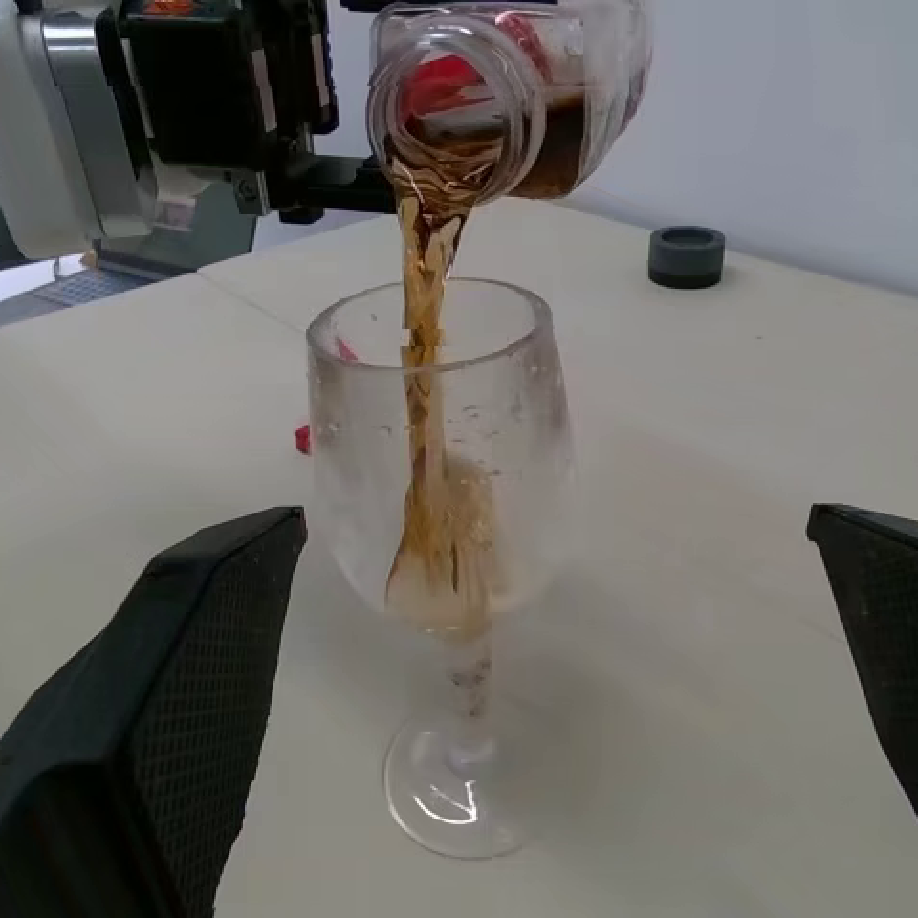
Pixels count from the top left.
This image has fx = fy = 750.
Q1. Measuring how far the bottle at [523, 87] is from the cap at [685, 253], with the tape's end hooked on the cap at [685, 253], which way does the tape run across the photo: left or right?
A) right
B) left
A1. B) left

Q2. Which sits closer to the frame's left border: the bottle at [523, 87] or the cap at [685, 253]?
A) the cap
B) the bottle
A2. B) the bottle

Q3. Which of the bottle at [523, 87] or the cap at [685, 253] could the wrist camera touch with a longer straight move?
A) the cap
B) the bottle
A3. A) the cap

Q4. Suppose a radar at the camera lens pinged once. Would the echo off the cap at [685, 253] arrive after the echo off the bottle at [523, 87]?
A) yes
B) no
A4. A) yes

